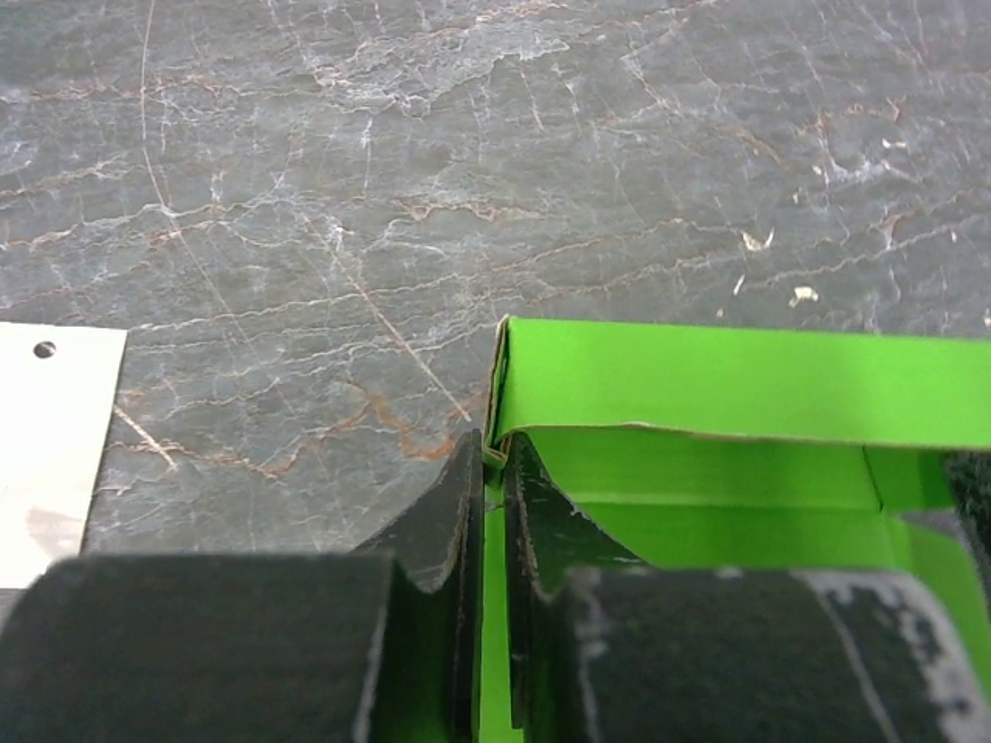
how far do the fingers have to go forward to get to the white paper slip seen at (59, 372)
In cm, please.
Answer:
That'd be 3.9cm.
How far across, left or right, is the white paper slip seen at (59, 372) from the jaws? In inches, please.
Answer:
From here, 5.3in to the left.
